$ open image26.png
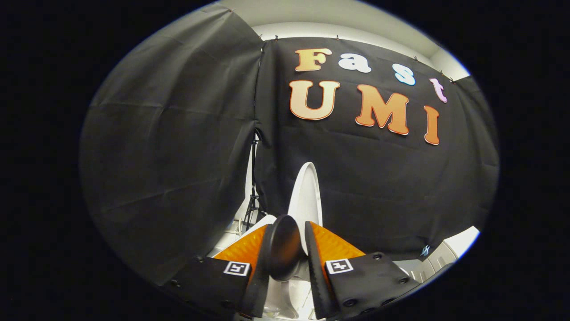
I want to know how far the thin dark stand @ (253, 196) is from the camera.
roughly 109.6 cm
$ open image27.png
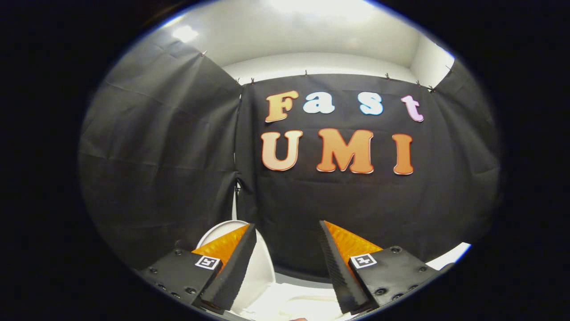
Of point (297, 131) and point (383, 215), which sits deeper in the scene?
point (297, 131)
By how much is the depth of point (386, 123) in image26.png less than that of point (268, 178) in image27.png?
36.1 cm
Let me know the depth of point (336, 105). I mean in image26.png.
roughly 79.3 cm
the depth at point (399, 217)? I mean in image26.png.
roughly 74.1 cm
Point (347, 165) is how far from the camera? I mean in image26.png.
roughly 82.2 cm
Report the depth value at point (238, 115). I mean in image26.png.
roughly 81.1 cm
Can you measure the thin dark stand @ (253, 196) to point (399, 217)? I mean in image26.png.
roughly 110.8 cm
